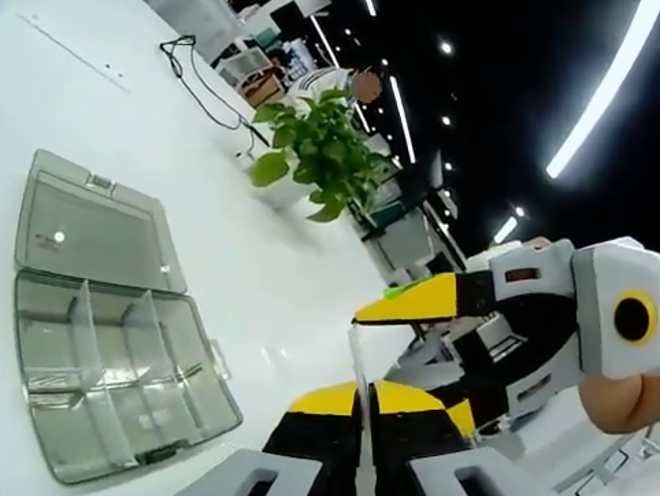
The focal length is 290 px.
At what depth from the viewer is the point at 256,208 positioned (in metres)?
0.603

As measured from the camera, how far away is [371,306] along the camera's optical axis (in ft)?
0.402

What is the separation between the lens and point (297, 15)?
2.769 metres

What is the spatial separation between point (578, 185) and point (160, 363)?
3585mm

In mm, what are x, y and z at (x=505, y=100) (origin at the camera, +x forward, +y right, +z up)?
(2674, 2059, 1817)

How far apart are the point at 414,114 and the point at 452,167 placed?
124.2 cm

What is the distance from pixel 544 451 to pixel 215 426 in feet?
7.752

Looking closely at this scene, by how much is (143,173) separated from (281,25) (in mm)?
3721

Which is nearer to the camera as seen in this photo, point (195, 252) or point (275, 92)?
point (195, 252)

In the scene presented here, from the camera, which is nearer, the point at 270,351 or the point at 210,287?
the point at 210,287

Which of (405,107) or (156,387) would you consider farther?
(405,107)

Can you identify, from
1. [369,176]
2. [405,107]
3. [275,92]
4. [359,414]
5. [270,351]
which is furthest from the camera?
[405,107]

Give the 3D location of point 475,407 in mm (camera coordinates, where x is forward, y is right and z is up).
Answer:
(110, 68, -77)

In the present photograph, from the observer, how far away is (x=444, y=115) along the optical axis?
4128 mm

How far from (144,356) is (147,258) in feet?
0.286

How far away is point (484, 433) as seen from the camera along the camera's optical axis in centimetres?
203.7

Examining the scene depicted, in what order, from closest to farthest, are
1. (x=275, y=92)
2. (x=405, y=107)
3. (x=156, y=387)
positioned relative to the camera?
(x=156, y=387) → (x=275, y=92) → (x=405, y=107)

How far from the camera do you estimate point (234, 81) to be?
2.505 metres

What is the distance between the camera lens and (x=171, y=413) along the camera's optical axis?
0.580ft

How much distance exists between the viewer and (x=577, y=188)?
227.7 cm

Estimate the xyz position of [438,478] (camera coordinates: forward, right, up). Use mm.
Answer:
(45, 22, -51)

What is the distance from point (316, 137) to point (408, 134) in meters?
5.118

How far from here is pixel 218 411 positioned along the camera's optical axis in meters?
0.187
